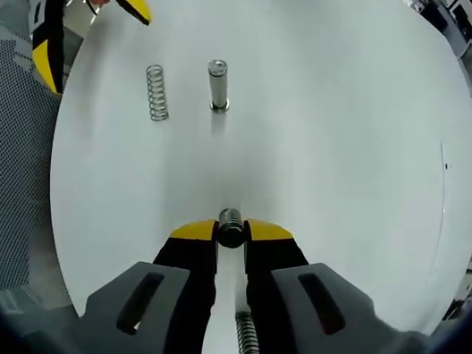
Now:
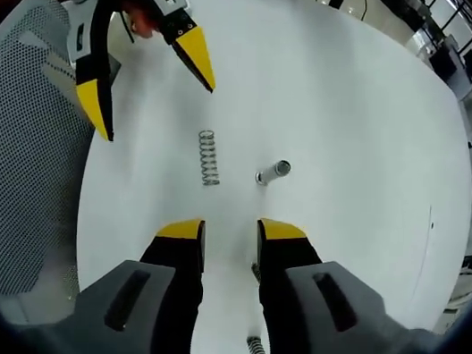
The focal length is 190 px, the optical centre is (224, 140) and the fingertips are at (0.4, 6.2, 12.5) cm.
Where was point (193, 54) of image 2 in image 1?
out of view
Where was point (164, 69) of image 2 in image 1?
[124, 31]
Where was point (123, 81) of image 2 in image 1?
[88, 54]
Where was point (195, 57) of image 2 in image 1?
out of view
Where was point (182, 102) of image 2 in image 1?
[137, 53]
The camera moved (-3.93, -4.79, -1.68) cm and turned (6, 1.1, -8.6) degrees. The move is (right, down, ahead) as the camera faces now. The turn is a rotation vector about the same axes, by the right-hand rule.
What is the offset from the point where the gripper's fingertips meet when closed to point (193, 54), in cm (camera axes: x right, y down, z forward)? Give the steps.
In image 1: out of view, so can't triangulate
Depth by eye: about 13.3 cm
Right of the camera: about -2.3 cm
Down from the camera: about -6.5 cm
Offset = (right, down, depth) - fingertips = (-2.3, -6.5, 13.3) - (0.4, 6.2, 12.5) = (-2.7, -12.7, 0.8) cm
If I closed now, would that point be between the fingertips? no
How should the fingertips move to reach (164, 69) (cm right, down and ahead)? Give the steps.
In image 1: (124, 31)
Lens distortion: too large to triangulate
Depth by eye: about 21.9 cm
Right of the camera: about -7.5 cm
Down from the camera: about -9.0 cm
Offset = (right, down, depth) - fingertips = (-7.5, -9.0, 21.9) - (0.4, 6.2, 12.5) = (-7.9, -15.2, 9.4) cm
If I closed now, would that point be between the fingertips? no
